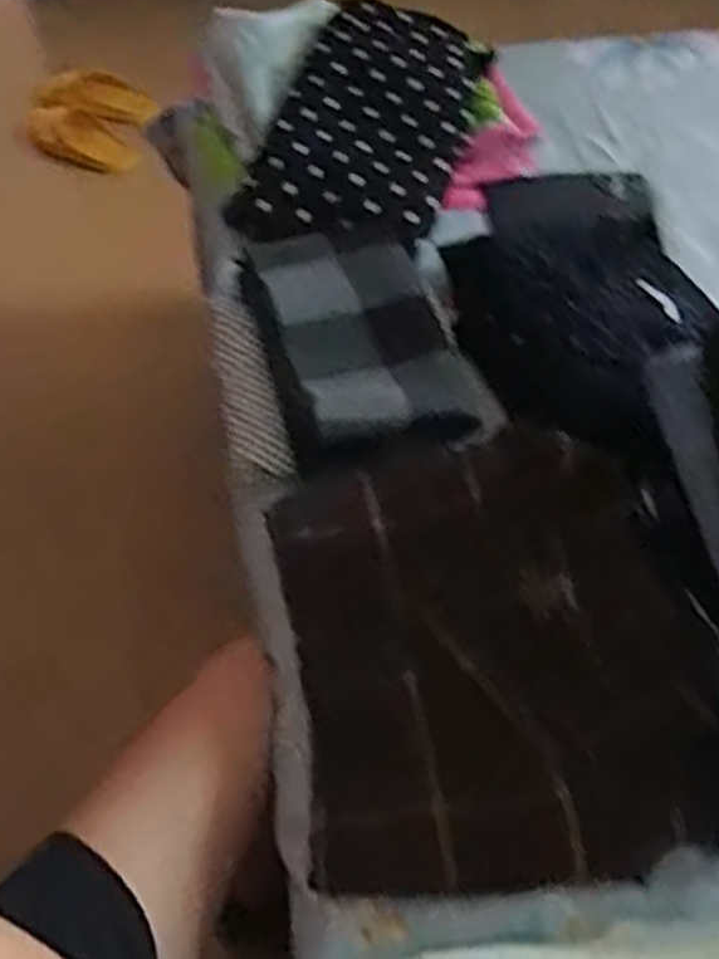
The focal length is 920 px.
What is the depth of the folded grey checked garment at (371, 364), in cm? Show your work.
Edges: (329, 234), (399, 444)
True size: about 18.0 cm
Apparent size = sqrt((399 - 329)^2 + (444 - 234)^2) = 221 px
Distance = focal length * true size / apparent size = 920 * 18.0 / 221 = 74.9 cm
